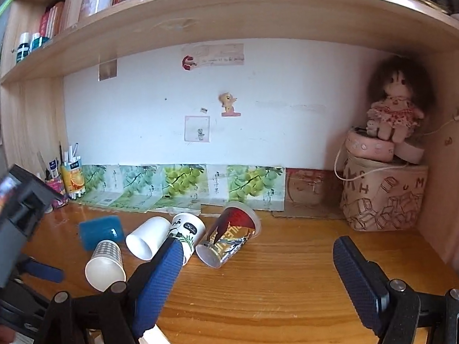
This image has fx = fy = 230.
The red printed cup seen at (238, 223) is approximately 7 cm in width.
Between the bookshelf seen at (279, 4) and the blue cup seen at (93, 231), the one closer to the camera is the bookshelf.
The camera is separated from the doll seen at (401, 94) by 42 cm.
